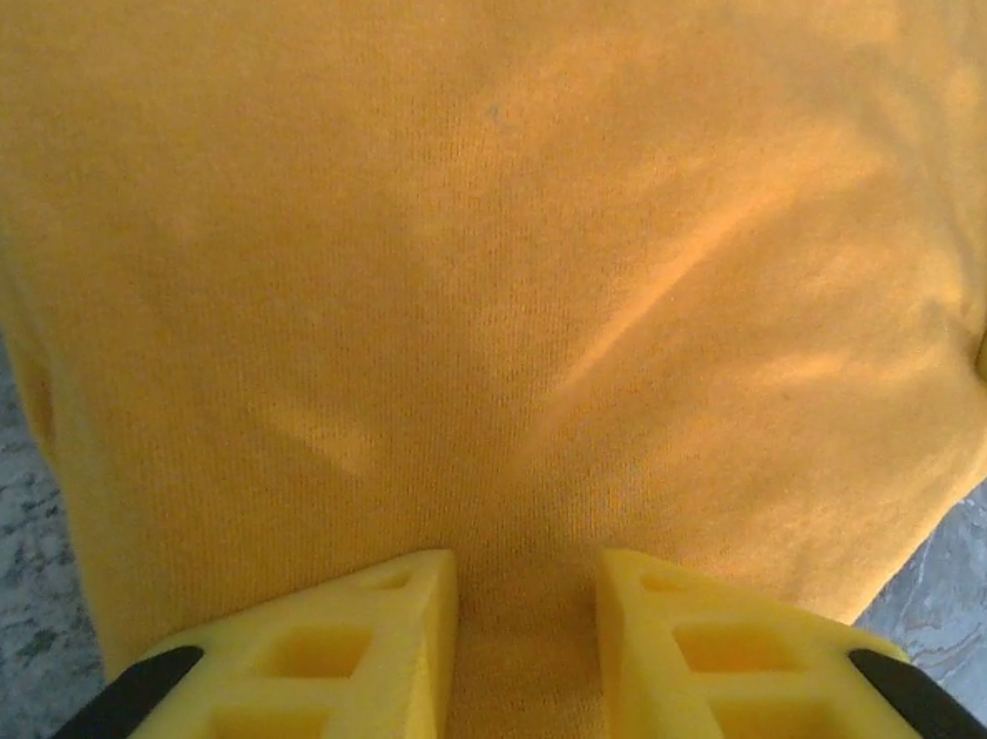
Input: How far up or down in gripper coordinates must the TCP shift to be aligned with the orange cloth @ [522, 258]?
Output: It's 4.3 cm up.
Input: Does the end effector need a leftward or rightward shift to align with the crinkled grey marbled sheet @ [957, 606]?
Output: Right, as far as I can tell.
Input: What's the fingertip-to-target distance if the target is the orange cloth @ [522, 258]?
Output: 4.7 cm.
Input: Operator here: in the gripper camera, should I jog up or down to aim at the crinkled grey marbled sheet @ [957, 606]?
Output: Down, in the image.
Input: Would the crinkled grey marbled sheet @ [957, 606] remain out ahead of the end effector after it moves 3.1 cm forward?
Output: yep
